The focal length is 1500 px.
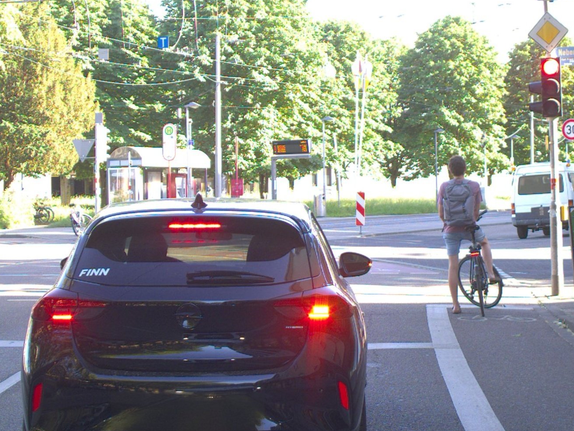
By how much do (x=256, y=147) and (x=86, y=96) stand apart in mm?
14872

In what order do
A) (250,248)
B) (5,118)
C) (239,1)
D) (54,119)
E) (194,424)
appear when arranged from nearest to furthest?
1. (194,424)
2. (250,248)
3. (5,118)
4. (54,119)
5. (239,1)

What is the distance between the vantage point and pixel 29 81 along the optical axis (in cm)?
6325

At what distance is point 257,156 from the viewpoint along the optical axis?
252ft

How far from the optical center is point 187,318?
276 inches

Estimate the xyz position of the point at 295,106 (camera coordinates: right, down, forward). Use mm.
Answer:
(473, -5620, 77732)

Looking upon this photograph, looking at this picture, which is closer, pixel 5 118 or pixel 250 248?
pixel 250 248

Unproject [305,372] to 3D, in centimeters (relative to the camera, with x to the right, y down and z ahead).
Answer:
(8, 73, 699)

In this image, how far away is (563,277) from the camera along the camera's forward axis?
2518cm

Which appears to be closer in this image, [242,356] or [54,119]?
[242,356]

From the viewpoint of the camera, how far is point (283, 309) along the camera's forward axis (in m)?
6.96

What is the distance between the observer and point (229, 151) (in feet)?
248

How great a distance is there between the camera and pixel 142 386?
690 centimetres

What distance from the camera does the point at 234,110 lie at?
66126 millimetres

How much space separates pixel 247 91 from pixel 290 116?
2600 millimetres

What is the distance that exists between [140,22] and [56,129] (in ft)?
49.7

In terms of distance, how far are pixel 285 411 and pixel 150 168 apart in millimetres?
52495

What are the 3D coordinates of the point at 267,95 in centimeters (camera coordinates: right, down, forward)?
(-101, -598, 7570)

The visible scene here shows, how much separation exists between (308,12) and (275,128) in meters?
6.12

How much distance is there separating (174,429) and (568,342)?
854 cm

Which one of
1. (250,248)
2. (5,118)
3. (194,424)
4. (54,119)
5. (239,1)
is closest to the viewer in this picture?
(194,424)

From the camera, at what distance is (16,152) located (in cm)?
6457

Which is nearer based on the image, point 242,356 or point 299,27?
point 242,356
